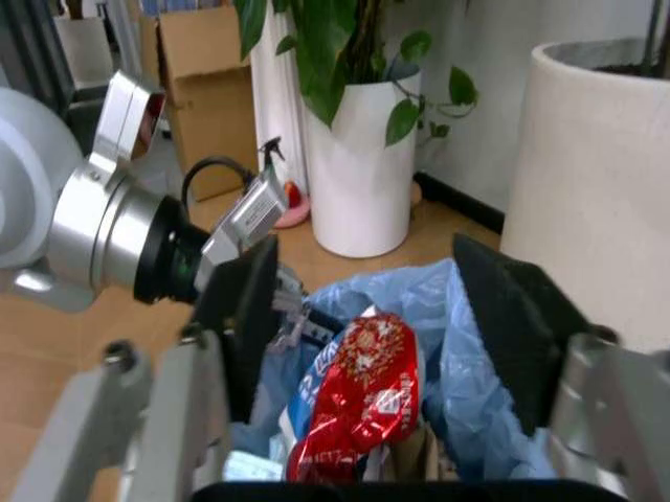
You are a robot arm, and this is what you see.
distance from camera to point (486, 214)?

The distance between the camera and point (486, 214) comes out to 1224 mm.

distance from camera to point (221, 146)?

The distance between the camera and point (221, 146) comes out to 1469 mm.

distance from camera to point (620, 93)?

The distance between the camera and point (620, 93) comes out to 387 mm.

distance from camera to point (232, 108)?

The distance between the camera and point (232, 108) comes out to 1441 mm.

